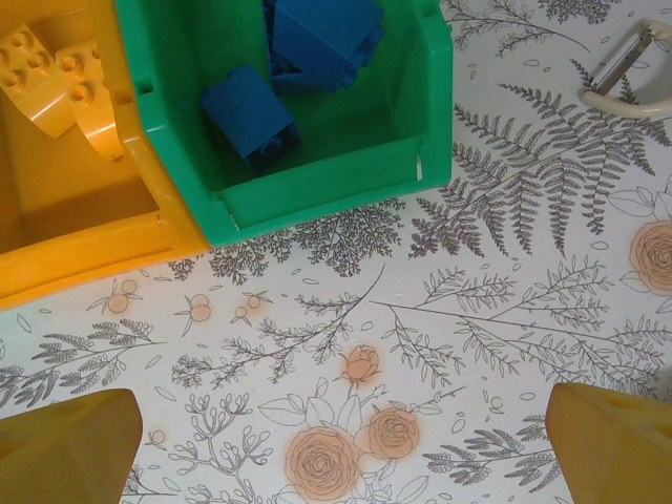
Which of these two is farther away from the gripper's fingertips: the blue lego near (255, 121) or the orange container near (85, 217)?
A: the orange container B: the blue lego
Answer: A
Lateral alignment with the green container near (196, 37): which direction should the gripper move?
A: right B: left
Answer: B
Assuming the green container near (196, 37) stays put, should the blue lego near (255, 121) be carried down or up in the picture to reach it?
A: down B: up
Answer: B
Picture the gripper moving 8 centimeters forward the way it points: would its fingertips end up past the green container near (196, 37)?
A: No B: Yes
Answer: A
